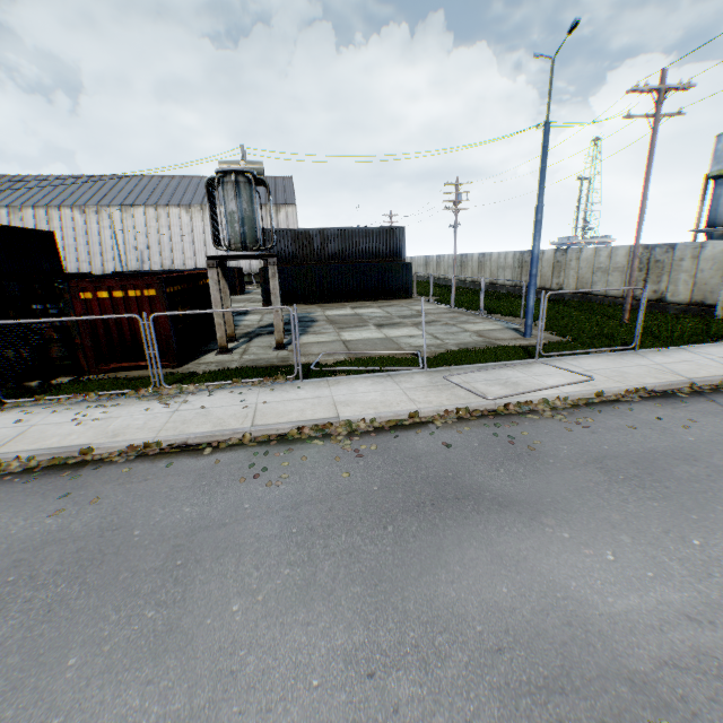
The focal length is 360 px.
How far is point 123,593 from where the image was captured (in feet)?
13.3

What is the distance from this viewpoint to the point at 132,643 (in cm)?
352

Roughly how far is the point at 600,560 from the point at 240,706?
407 centimetres

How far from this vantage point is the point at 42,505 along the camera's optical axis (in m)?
5.63

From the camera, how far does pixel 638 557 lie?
4.30m

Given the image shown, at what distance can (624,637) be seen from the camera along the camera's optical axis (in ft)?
11.2

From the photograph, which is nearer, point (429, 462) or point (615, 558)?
point (615, 558)

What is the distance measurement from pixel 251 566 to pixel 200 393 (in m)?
6.35

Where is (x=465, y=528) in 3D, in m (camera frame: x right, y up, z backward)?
(1.41, -2.24, -4.86)

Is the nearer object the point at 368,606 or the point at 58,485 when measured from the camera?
the point at 368,606

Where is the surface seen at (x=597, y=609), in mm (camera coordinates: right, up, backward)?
(2409, -2536, -3697)

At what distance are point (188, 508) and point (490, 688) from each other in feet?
14.6

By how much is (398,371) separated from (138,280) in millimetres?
8593

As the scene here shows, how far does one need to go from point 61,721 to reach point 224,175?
44.7 feet

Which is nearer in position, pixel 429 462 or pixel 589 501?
pixel 589 501

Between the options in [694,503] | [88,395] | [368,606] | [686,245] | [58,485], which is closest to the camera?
[368,606]

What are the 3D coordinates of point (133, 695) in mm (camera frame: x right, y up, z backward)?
(-1947, -2855, -3092)

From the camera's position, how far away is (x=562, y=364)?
36.7ft

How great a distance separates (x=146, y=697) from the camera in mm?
3072

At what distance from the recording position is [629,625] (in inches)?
139

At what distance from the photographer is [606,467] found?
20.1 ft

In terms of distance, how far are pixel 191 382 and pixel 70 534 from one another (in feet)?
19.6

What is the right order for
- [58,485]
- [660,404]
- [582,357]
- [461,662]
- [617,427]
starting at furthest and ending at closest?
1. [582,357]
2. [660,404]
3. [617,427]
4. [58,485]
5. [461,662]
